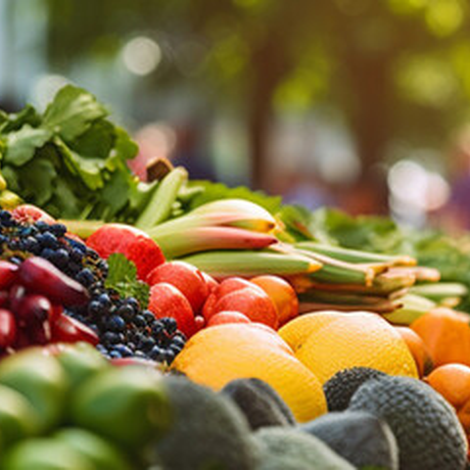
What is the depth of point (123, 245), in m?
4.09
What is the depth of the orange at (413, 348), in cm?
424.2
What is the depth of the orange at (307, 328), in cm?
403.9
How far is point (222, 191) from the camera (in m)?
5.17
